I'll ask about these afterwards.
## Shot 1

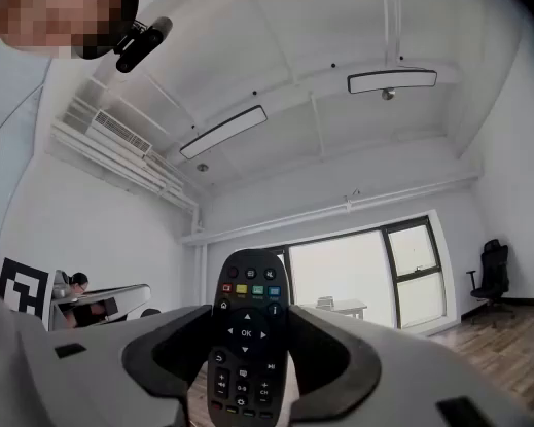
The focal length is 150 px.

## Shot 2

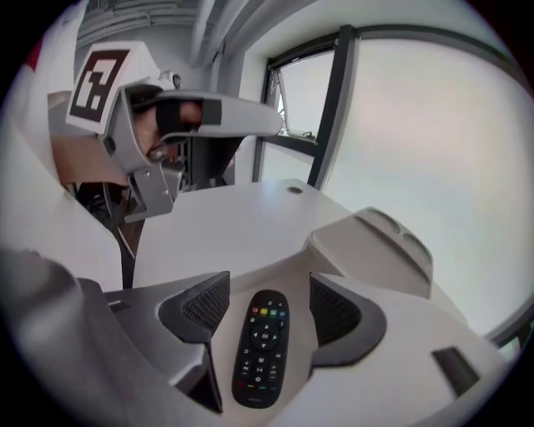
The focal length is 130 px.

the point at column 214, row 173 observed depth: 0.15 metres.
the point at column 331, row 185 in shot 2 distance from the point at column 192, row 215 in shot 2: 0.84 metres.
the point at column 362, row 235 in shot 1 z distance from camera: 2.43 metres.
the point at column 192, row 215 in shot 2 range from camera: 0.29 metres.
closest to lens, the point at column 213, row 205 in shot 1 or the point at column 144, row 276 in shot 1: The point at column 144, row 276 in shot 1.
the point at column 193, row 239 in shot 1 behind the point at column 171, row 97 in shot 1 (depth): 0.98 metres.
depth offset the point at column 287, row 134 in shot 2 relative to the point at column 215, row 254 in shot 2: 1.18 metres.
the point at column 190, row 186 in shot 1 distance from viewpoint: 3.24 metres.
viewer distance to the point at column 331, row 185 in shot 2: 0.82 metres.
